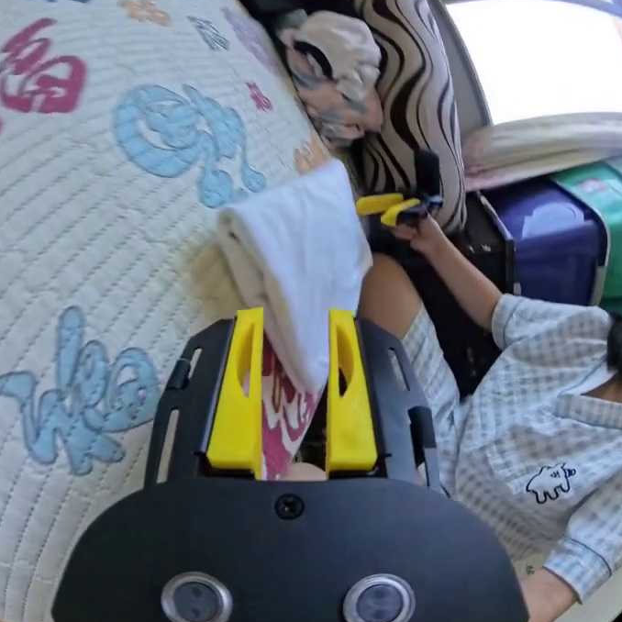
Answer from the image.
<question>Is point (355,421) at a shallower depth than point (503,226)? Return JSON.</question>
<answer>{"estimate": true}</answer>
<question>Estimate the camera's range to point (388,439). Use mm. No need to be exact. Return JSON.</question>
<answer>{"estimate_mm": 67}</answer>
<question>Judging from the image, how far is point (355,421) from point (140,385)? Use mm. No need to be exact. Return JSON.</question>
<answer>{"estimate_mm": 117}</answer>
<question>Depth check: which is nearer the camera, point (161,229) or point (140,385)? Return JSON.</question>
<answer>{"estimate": "point (140,385)"}</answer>
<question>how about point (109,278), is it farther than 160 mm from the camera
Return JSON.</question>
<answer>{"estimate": false}</answer>
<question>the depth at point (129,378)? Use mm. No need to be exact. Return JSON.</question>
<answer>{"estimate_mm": 114}</answer>
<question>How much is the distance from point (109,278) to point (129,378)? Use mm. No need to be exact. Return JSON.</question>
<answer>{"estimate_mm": 55}</answer>
